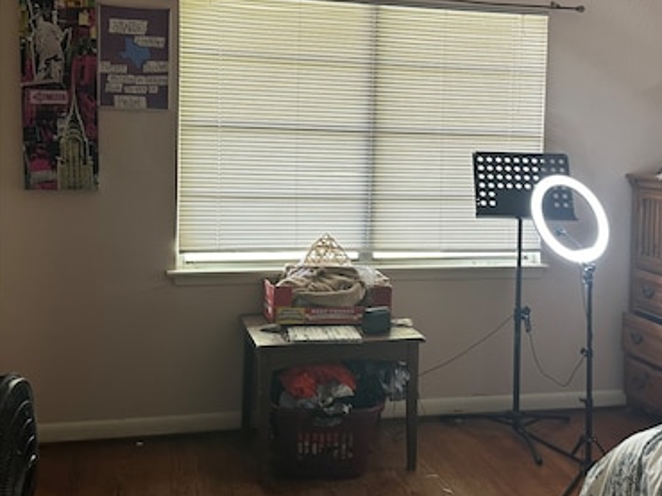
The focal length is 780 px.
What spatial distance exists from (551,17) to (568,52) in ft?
0.64

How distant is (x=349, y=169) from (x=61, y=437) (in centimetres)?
171

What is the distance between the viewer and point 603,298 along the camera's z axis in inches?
154

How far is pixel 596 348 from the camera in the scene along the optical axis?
155 inches

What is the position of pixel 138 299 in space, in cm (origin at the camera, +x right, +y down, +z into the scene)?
(-83, 22, 348)

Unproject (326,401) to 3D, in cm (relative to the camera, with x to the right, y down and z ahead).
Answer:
(-1, 59, 309)

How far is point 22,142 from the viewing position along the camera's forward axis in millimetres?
3277

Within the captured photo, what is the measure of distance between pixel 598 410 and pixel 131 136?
263 centimetres

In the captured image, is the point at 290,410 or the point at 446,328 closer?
the point at 290,410

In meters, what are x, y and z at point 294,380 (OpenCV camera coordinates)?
(-0.14, 0.51, 3.10)

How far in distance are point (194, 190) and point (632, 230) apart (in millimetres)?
2180

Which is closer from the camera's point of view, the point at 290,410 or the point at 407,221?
the point at 290,410

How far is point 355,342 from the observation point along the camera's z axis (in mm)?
3118

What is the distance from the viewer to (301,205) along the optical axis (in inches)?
141

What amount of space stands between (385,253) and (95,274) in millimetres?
1299

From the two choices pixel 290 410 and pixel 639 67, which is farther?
pixel 639 67

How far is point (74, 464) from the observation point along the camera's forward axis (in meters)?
3.29

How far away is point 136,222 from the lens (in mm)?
3434

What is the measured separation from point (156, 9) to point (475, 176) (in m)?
1.55

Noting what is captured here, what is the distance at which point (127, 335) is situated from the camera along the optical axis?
3.50 meters

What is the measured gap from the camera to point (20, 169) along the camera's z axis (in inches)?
130
